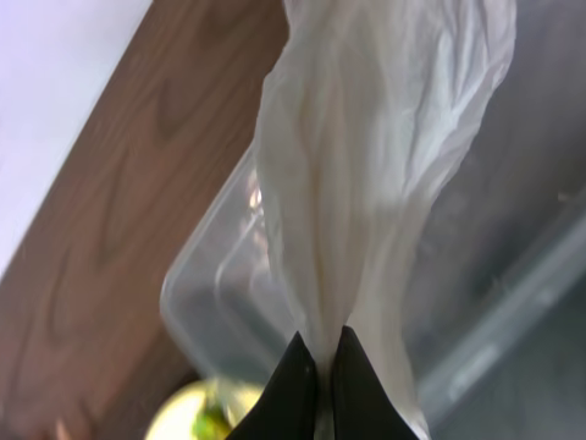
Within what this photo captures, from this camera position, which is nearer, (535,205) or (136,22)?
(535,205)

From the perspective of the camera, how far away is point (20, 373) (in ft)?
1.40

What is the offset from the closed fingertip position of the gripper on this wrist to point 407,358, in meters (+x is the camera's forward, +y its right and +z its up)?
(0.141, 0.063, -0.050)

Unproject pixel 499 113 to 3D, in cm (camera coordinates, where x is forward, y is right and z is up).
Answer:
(22.3, 12.1, 6.3)

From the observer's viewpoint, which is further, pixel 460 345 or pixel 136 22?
pixel 136 22

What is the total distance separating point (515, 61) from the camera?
22.0cm

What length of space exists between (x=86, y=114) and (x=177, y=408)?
28.4 cm

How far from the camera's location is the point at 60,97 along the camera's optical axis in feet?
1.20

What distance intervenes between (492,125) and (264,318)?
196mm

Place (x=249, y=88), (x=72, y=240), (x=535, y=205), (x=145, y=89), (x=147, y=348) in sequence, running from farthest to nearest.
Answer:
(x=72, y=240)
(x=145, y=89)
(x=147, y=348)
(x=249, y=88)
(x=535, y=205)

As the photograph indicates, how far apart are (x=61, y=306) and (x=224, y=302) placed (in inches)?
8.04

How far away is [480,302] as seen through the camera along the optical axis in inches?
8.80

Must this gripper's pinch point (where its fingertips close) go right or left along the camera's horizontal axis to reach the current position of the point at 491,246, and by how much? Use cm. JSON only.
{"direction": "right", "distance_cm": 10.9}

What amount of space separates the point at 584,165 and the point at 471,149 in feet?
0.19

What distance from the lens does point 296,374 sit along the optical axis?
0.243 feet

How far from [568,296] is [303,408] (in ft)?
0.67

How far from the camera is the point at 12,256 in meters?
0.44

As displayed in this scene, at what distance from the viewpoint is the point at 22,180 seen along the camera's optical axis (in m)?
0.40

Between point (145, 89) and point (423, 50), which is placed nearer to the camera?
point (423, 50)

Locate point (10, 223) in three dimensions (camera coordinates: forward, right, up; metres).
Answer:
(0.416, -0.283, -0.003)

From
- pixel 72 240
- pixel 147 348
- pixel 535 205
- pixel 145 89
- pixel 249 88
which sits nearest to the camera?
pixel 535 205

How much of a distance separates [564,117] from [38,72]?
1.285 ft

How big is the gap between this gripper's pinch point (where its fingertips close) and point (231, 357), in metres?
0.21

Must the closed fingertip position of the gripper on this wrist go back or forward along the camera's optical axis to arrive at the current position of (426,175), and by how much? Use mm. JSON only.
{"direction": "forward", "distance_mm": 136}

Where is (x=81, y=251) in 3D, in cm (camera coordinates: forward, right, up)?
(39.4, -20.3, -3.0)

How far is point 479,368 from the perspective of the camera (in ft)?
0.74

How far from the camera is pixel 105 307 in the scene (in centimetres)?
37.5
